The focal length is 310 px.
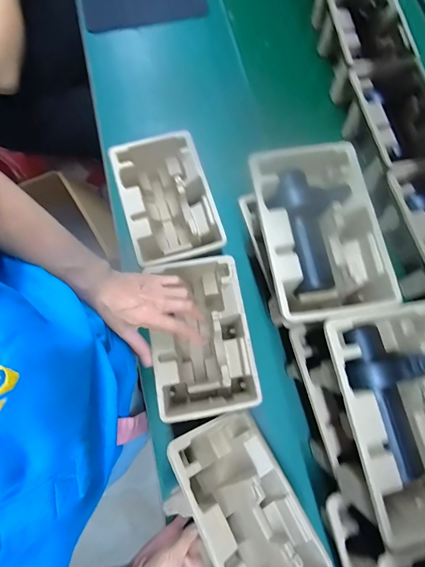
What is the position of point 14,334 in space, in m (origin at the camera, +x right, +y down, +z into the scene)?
(-0.118, 0.030, 0.186)

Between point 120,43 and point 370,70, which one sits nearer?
point 370,70

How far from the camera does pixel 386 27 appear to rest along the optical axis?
2.125 ft

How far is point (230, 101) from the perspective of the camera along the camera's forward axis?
80.2 centimetres

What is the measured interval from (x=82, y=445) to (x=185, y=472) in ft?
0.692

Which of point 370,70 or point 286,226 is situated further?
point 370,70

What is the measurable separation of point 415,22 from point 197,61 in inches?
23.23

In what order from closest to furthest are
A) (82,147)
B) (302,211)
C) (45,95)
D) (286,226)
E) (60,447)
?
(60,447)
(286,226)
(302,211)
(45,95)
(82,147)

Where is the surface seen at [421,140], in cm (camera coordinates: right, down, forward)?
(38.5, -26.2, 57.4)

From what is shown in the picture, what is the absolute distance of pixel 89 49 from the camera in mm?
738

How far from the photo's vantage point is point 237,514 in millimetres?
449

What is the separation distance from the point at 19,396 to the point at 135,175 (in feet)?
1.487

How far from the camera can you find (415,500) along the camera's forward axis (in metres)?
0.353

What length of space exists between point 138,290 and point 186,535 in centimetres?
35.3

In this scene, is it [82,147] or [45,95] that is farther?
[82,147]

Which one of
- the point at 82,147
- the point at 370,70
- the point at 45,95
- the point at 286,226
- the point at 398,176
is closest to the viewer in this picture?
the point at 286,226

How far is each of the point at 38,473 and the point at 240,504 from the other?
0.354 metres

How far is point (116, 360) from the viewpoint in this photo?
1.313 ft

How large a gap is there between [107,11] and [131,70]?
26.6 cm

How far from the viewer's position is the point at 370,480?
313mm

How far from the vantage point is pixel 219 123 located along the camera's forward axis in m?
0.831

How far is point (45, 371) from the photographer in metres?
0.196

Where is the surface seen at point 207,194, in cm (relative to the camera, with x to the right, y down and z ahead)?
(-0.8, -14.8, 52.0)
